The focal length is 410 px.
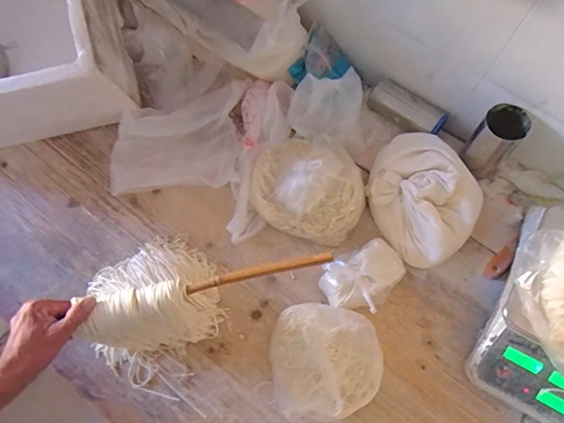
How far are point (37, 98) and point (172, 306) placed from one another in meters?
0.400

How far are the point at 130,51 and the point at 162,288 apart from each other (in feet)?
1.897

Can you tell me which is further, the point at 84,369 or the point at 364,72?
the point at 364,72

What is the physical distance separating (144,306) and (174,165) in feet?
1.145

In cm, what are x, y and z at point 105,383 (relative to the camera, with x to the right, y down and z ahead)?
(-30.2, 29.5, 69.8)

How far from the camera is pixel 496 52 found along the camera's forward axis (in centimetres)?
64.6

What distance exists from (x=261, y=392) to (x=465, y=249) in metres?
0.447

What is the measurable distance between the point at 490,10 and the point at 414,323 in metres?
0.514

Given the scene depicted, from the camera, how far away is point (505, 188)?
78.4 centimetres

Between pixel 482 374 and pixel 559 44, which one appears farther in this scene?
pixel 482 374

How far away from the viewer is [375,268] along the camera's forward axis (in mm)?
685

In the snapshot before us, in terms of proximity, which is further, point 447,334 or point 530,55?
point 447,334

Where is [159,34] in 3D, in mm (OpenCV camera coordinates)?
(-259, -374, 860)

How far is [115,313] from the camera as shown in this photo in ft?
1.740

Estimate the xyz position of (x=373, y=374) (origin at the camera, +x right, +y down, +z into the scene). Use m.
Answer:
(0.144, 0.256, 0.641)

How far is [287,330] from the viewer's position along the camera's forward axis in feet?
2.169

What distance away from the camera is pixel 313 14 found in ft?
2.668

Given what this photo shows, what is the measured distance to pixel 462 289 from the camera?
2.395ft

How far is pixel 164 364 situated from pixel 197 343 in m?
0.065

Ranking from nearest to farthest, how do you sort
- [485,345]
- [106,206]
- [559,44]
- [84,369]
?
[559,44]
[485,345]
[84,369]
[106,206]

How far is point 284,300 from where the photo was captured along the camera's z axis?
73.4cm

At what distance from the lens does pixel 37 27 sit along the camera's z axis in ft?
3.180

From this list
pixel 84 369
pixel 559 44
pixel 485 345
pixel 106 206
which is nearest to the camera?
pixel 559 44
